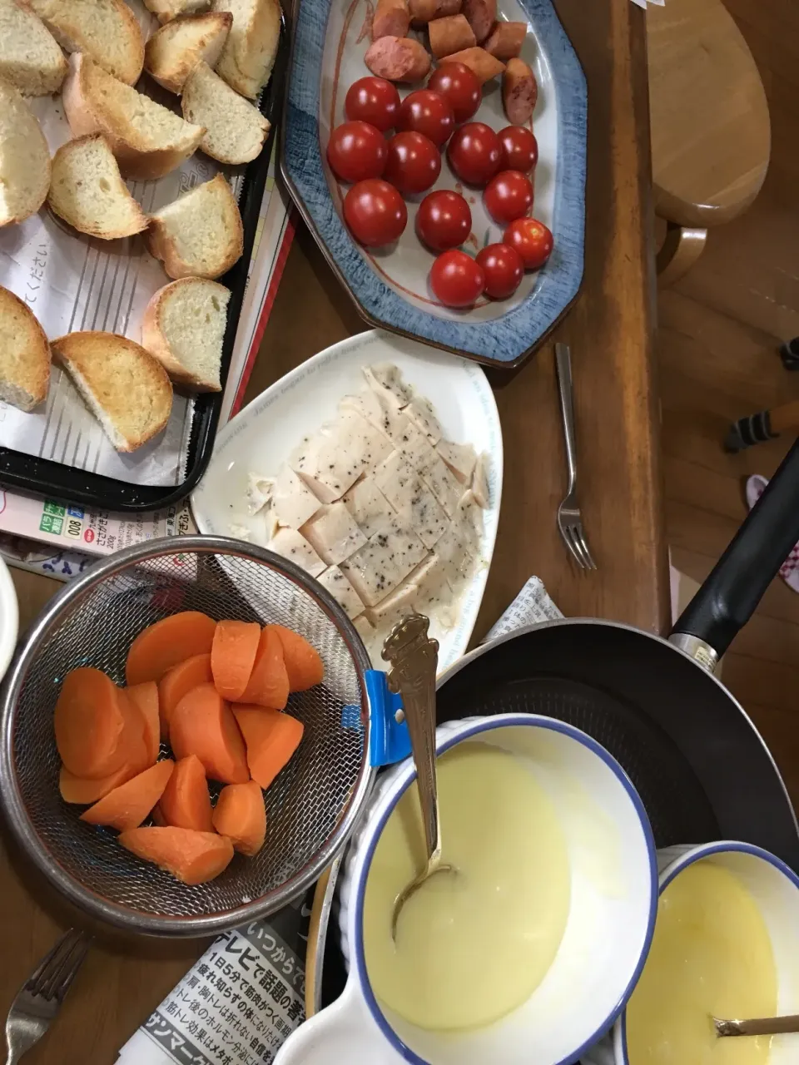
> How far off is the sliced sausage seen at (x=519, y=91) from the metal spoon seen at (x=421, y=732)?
49.6 centimetres
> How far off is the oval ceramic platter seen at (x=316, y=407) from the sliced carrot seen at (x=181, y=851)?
27.4 centimetres
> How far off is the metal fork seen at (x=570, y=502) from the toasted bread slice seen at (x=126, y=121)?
36.0 centimetres
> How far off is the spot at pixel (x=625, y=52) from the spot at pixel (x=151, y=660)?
60.6 centimetres
